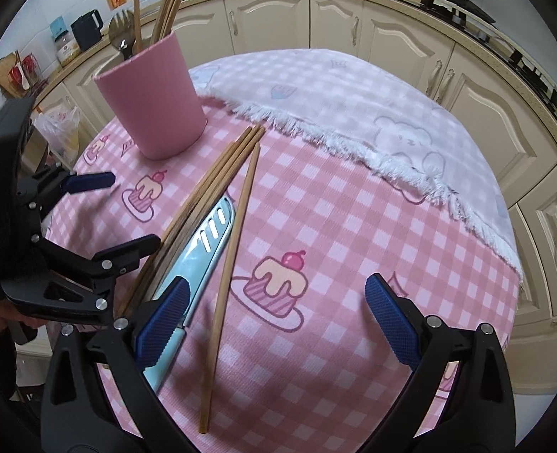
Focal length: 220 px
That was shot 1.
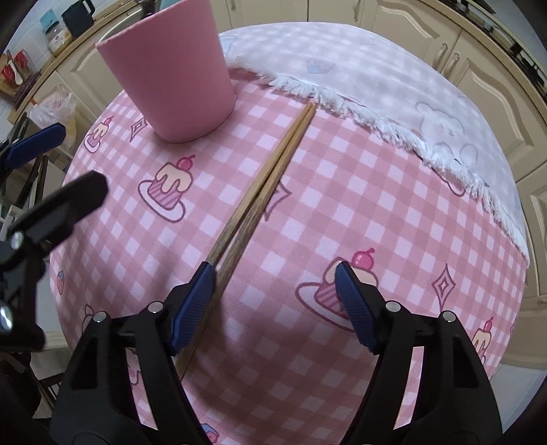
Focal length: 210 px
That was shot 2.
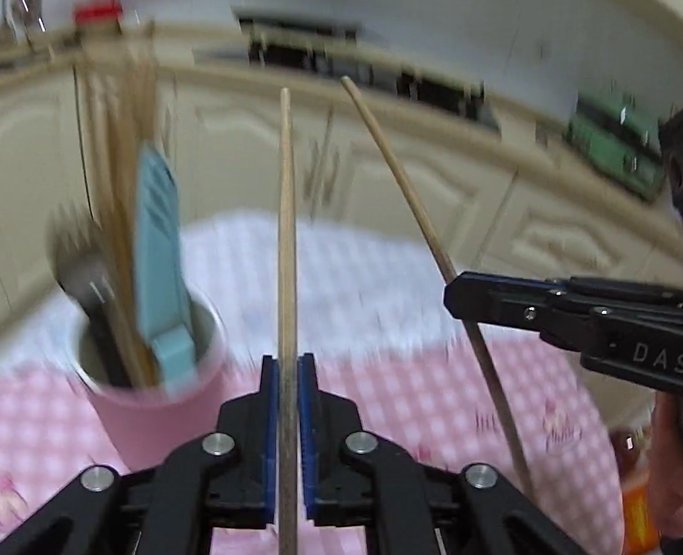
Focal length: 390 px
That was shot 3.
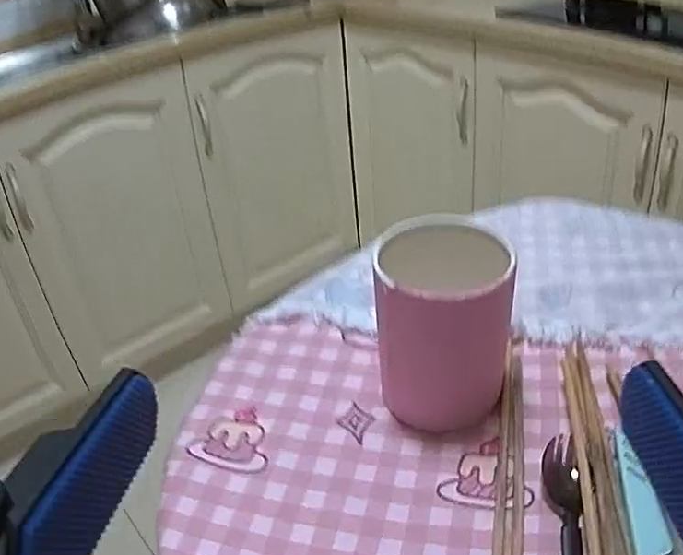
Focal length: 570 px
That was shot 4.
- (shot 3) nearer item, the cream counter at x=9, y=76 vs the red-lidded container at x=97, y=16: The cream counter.
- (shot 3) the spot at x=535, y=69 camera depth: 1.04 m.
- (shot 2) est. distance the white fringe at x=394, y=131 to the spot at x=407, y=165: 0.03 m.
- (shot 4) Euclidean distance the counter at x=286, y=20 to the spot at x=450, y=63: 0.39 m.
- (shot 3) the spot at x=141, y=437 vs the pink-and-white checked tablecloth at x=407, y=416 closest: The spot at x=141, y=437.
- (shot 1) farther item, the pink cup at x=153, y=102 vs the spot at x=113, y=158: The spot at x=113, y=158.
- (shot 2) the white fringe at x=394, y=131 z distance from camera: 0.14 m.
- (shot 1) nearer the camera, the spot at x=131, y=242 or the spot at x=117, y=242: The spot at x=131, y=242.
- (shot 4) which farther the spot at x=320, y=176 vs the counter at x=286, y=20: The spot at x=320, y=176.
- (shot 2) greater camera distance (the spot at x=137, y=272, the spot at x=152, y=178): The spot at x=152, y=178.
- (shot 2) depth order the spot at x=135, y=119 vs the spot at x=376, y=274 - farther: The spot at x=135, y=119.
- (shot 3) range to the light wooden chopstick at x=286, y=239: 0.14 m.
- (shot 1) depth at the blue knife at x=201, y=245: 0.15 m.
